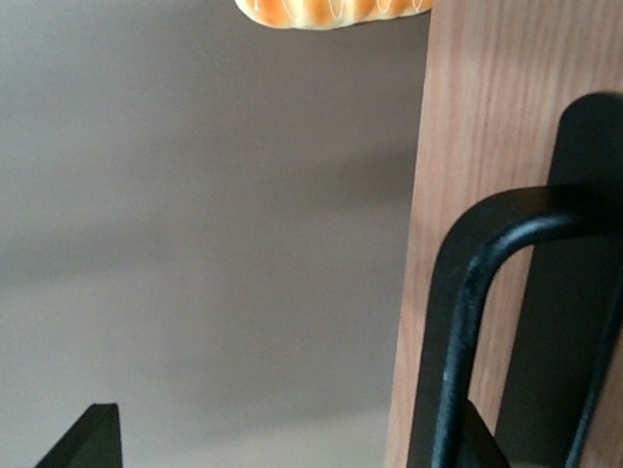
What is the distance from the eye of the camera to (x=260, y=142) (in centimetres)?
36.3

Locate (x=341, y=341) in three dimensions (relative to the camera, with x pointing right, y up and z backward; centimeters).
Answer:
(2.4, -8.7, -45.1)

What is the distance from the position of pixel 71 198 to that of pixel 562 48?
1.026ft

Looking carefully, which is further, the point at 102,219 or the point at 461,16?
the point at 102,219

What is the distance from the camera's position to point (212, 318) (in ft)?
1.364

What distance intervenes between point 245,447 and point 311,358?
104 millimetres

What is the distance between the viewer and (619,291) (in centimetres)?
11.6

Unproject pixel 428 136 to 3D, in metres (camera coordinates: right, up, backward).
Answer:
(0.040, 0.034, -0.187)

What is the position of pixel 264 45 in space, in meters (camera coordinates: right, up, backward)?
(-0.029, 0.117, -0.336)

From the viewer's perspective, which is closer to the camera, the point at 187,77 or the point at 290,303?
the point at 187,77

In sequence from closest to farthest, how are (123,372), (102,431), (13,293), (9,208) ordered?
(102,431) → (9,208) → (13,293) → (123,372)

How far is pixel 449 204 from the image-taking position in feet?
0.588

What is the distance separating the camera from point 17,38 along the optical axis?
0.306 m

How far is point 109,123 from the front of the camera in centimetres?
33.7

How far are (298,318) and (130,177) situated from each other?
0.168 meters

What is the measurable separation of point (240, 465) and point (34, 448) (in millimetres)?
167

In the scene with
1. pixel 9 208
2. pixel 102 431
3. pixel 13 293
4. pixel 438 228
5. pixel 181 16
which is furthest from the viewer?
pixel 13 293

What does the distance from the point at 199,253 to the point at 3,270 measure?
12.8cm

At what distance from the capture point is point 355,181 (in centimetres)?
39.0

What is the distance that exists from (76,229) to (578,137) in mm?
324

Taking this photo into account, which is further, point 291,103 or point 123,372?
point 123,372

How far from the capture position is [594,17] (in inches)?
4.55

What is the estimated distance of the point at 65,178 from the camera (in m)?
0.347
